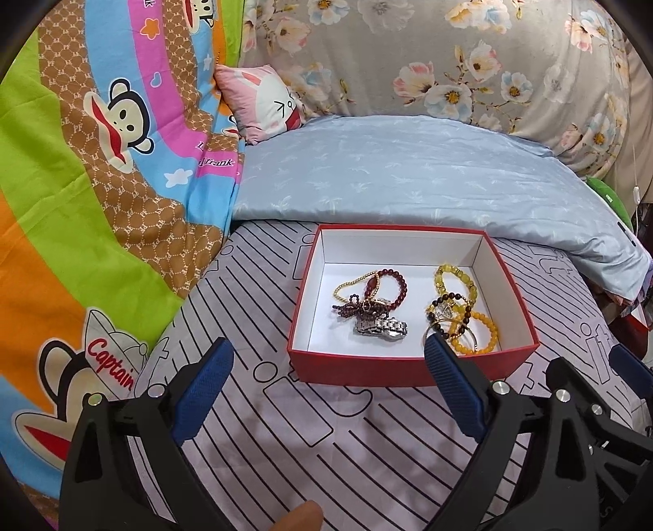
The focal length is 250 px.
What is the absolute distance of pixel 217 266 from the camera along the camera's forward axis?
0.37m

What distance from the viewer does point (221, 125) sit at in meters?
0.65

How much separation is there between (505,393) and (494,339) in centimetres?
21.9

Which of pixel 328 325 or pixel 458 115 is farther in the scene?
pixel 458 115

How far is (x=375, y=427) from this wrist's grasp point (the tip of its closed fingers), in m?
0.13

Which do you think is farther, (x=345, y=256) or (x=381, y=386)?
(x=345, y=256)

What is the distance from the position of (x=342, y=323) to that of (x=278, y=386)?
0.10 meters

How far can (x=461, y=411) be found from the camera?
6.8 cm

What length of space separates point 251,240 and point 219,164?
0.25 meters

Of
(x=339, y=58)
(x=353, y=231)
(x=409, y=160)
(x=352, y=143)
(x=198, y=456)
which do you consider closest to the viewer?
(x=198, y=456)

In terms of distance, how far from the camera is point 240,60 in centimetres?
71.1

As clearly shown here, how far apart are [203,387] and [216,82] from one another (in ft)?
3.19

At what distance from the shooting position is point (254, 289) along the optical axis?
325mm

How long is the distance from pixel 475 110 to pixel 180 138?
1126 millimetres

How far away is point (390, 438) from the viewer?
7.00 inches

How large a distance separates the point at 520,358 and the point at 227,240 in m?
0.46

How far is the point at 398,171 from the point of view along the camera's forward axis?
51.3 centimetres

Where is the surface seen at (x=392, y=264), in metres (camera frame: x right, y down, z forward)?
(0.091, -0.001, 0.342)

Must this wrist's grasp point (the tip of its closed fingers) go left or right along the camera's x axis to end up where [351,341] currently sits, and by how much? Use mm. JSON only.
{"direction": "right", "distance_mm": 27}

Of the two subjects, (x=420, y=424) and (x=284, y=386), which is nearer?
(x=420, y=424)

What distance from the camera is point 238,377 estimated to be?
0.759 ft

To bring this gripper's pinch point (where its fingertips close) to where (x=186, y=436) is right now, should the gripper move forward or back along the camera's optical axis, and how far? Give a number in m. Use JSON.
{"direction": "back", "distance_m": 0.071}

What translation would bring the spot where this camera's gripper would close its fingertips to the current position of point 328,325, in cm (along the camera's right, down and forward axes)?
(0.2, 3.3, 14.6)

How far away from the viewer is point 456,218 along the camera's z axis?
0.37 metres

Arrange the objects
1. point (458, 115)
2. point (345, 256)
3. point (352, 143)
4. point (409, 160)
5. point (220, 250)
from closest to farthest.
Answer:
point (345, 256), point (220, 250), point (409, 160), point (352, 143), point (458, 115)

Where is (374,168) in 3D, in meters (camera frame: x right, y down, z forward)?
(0.107, -0.217, 0.529)

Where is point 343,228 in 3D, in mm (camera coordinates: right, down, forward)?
(22, -47, 316)
